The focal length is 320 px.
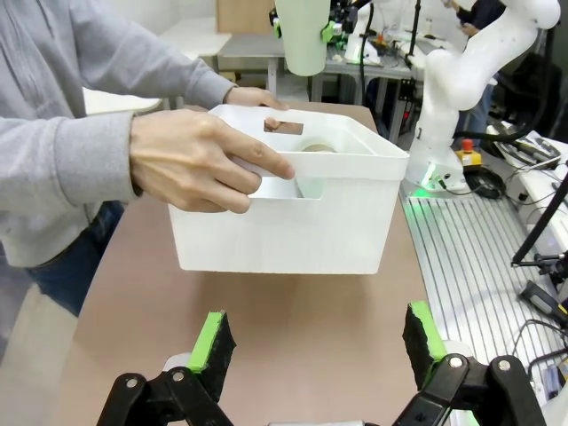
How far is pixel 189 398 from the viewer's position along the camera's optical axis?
0.255 ft

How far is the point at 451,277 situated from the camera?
0.708m

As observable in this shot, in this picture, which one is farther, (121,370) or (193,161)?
(121,370)

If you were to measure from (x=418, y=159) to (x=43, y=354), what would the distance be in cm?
184.8

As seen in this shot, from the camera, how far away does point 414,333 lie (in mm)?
115

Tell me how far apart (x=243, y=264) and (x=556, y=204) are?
579 mm

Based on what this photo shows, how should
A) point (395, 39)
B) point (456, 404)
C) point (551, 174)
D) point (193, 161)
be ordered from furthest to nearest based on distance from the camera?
point (395, 39)
point (551, 174)
point (193, 161)
point (456, 404)

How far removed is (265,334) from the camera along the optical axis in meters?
0.466

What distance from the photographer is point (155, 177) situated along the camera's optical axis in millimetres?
242

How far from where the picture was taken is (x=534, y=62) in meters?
2.034

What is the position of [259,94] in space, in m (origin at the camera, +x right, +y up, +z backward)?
(-0.045, 0.223, -0.546)

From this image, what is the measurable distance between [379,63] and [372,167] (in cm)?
175.1

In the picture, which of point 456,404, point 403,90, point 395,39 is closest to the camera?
point 456,404

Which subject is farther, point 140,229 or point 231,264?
point 140,229

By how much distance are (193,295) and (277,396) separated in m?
0.213

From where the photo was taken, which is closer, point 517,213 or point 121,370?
point 121,370

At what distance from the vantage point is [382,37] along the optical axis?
212.9 cm

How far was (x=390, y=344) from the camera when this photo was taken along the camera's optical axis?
455 mm

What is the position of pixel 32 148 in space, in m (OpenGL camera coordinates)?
(-0.231, 0.065, -0.226)

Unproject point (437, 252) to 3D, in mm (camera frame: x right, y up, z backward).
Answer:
(391, -84, -759)

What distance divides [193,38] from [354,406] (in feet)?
7.511

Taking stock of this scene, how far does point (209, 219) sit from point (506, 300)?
28.85 inches

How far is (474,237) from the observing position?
0.797 metres
